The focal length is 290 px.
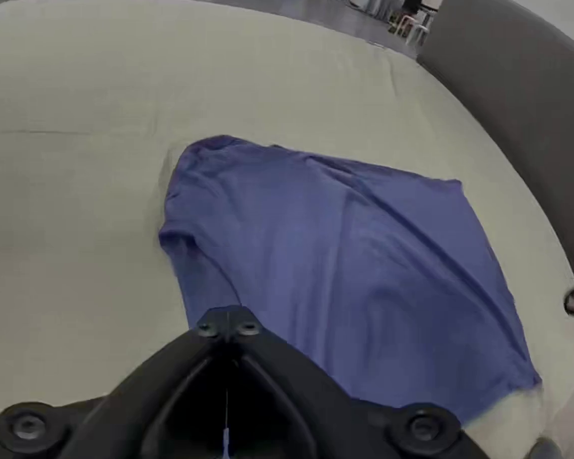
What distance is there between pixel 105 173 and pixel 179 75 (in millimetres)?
282

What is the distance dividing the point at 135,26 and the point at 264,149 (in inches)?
22.27

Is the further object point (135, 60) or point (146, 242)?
point (135, 60)

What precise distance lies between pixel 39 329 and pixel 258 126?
0.40 m

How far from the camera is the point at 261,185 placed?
358mm

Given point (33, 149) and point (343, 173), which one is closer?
point (33, 149)

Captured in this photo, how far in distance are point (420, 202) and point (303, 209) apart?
227 millimetres

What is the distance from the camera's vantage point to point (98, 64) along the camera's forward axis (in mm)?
406

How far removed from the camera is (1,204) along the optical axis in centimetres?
21.1

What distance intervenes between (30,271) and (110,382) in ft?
0.44

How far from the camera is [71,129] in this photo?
11.94 inches

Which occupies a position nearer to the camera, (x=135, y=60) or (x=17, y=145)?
(x=17, y=145)

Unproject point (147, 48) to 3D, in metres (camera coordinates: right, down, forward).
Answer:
(-0.297, -0.399, 0.489)

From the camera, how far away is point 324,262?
1.078ft

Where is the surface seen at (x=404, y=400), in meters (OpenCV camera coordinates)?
(0.135, 0.187, 0.269)

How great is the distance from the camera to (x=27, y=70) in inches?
13.13

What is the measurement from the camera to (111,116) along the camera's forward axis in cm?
34.2

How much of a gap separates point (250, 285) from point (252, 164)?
0.17 metres

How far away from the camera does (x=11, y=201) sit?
219 millimetres

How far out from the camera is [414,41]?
4196mm

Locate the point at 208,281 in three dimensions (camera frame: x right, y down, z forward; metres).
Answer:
(-0.075, 0.052, 0.272)
